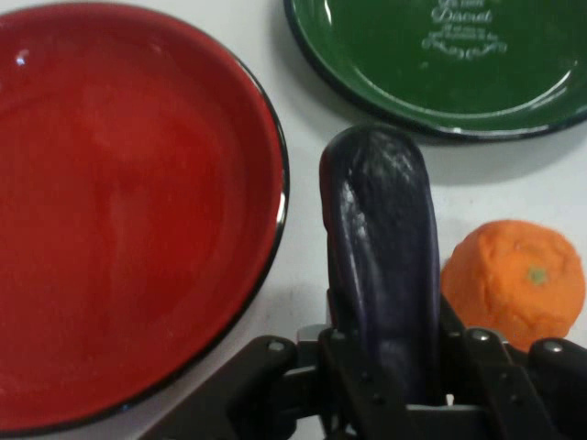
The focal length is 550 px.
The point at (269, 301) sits 290 mm from the camera.
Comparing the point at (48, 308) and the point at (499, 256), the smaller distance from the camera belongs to the point at (499, 256).
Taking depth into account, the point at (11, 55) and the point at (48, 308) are 155 mm apart.
